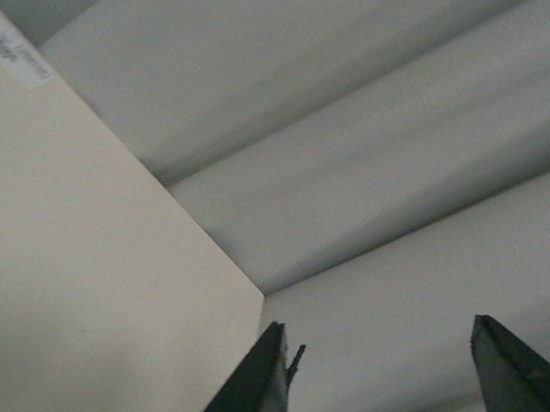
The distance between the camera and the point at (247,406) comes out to 7.4 centimeters.
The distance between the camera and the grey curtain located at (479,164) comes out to 26.8 centimeters.
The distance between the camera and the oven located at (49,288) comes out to 19.9 centimeters.
